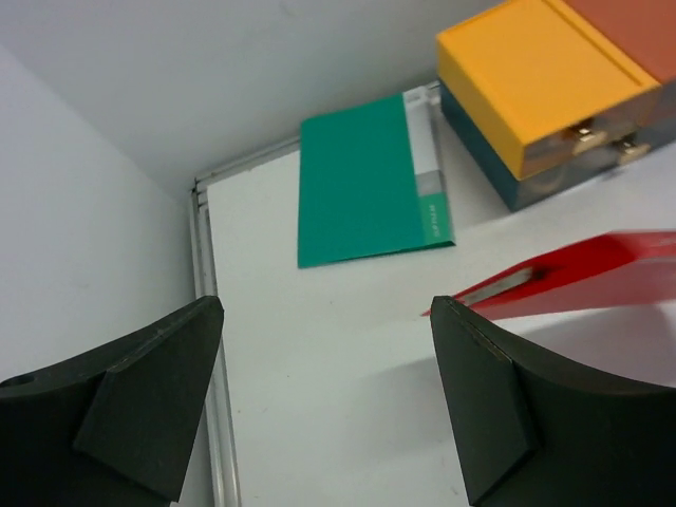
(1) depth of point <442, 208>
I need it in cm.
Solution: The camera is 59.5 cm from point <442, 208>.
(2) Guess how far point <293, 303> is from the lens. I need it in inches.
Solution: Its depth is about 24.0 in.
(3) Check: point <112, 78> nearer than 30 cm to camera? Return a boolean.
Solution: false
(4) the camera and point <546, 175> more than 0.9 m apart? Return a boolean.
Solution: false
